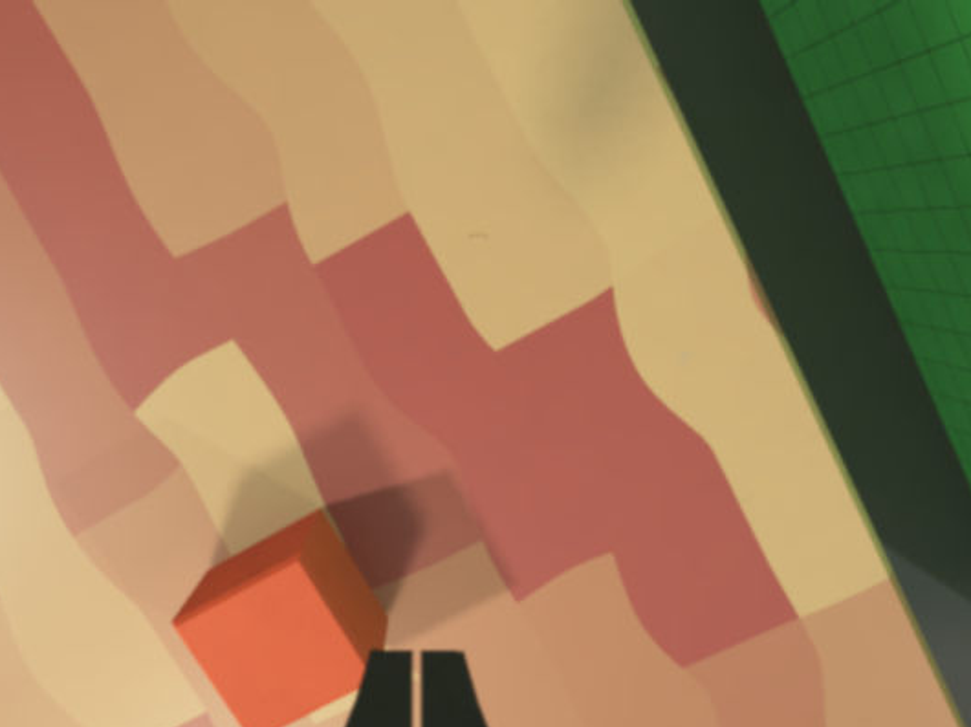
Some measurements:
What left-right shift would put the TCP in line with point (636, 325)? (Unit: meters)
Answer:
right 0.047 meters
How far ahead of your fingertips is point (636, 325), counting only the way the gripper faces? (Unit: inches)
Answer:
3.7 inches
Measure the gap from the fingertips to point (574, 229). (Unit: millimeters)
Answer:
115 millimeters
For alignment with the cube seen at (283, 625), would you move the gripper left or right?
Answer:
left
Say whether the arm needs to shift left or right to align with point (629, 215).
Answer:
right
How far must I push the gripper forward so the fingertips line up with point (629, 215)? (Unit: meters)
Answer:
0.095 meters
